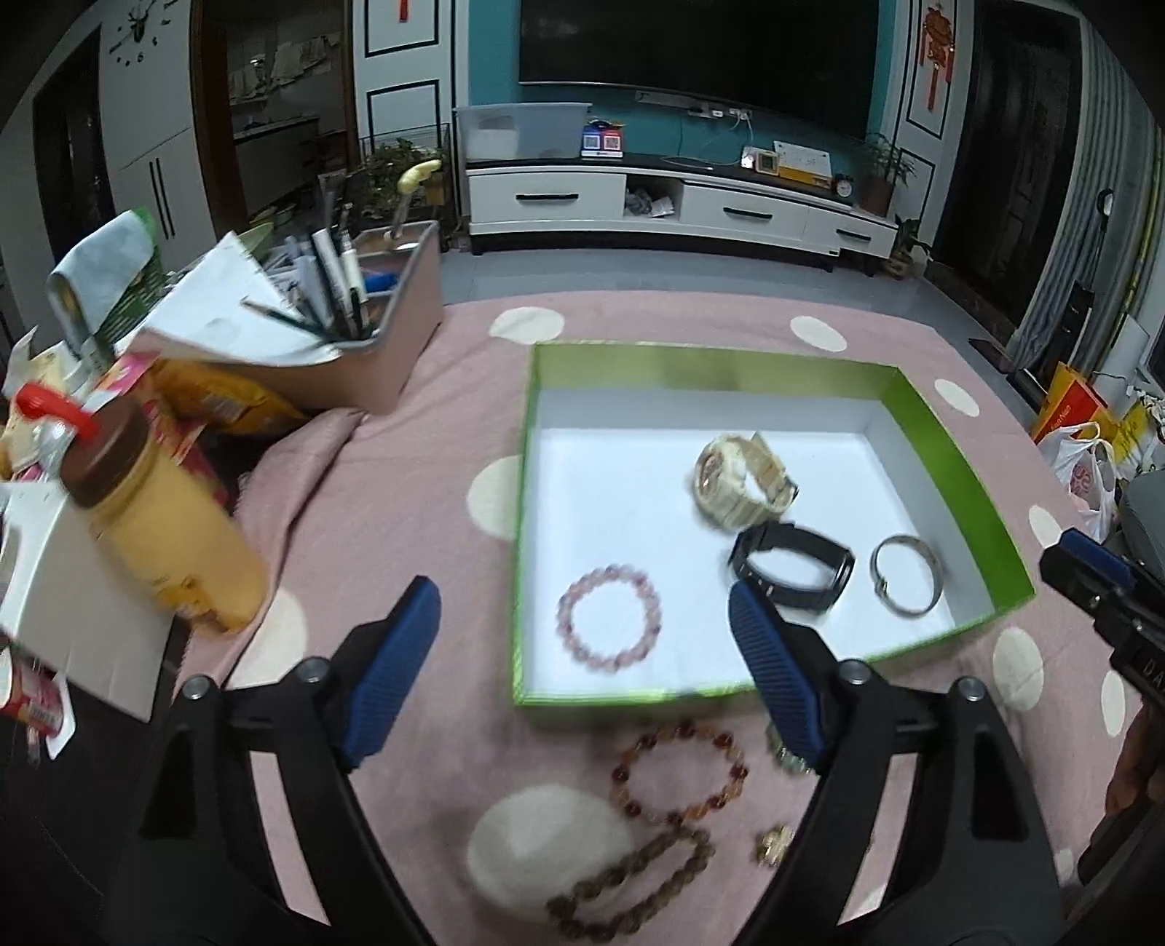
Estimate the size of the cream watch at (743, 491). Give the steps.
Real size ≈ 5.8 cm
Edges: (712, 441), (764, 523)
Size in pixels = √((764 - 712)² + (523 - 441)²) = 97 px
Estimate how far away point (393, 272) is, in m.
0.346
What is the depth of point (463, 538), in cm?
25.5
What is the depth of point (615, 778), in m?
0.163
